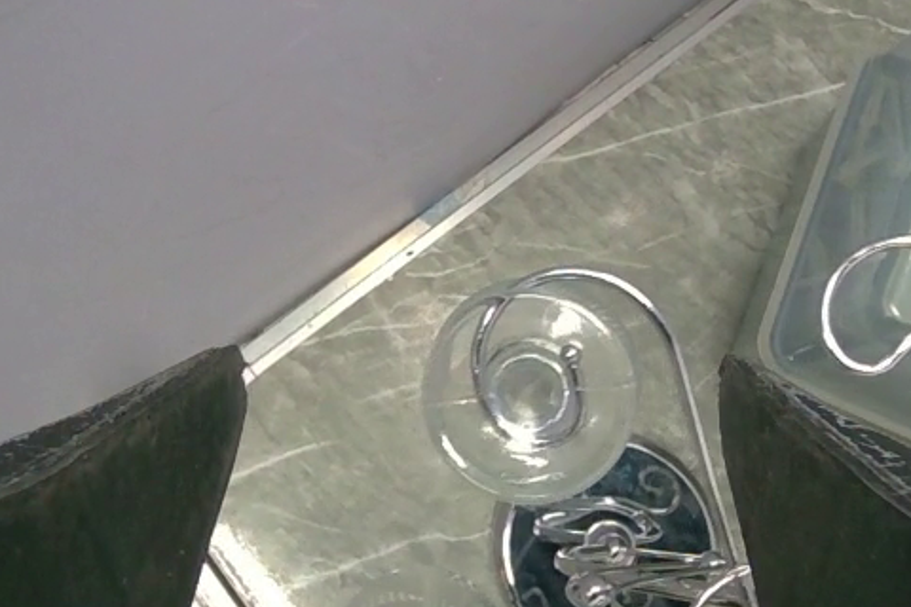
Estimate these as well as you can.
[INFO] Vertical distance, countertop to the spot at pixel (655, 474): 1.7 cm
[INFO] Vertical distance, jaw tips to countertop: 40.6 cm
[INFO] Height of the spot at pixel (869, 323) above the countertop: 19.6 cm
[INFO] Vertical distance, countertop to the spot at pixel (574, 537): 1.8 cm
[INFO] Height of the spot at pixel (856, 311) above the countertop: 19.1 cm
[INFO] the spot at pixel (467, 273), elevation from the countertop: 0.0 cm
